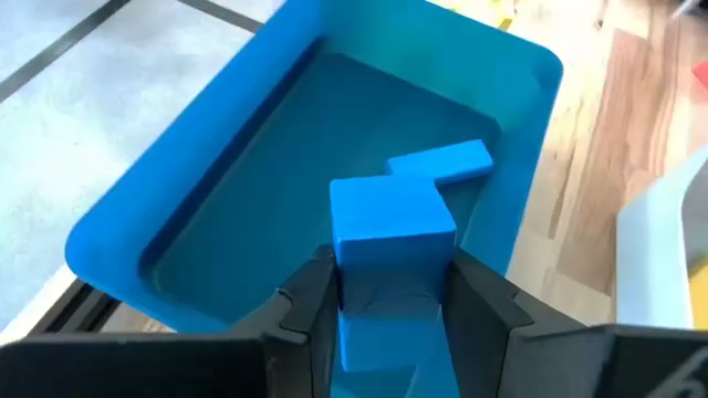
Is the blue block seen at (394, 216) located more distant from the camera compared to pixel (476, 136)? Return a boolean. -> False
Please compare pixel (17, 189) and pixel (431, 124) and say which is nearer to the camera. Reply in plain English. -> It's pixel (431, 124).
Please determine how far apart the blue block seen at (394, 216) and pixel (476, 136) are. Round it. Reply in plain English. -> ~22 cm
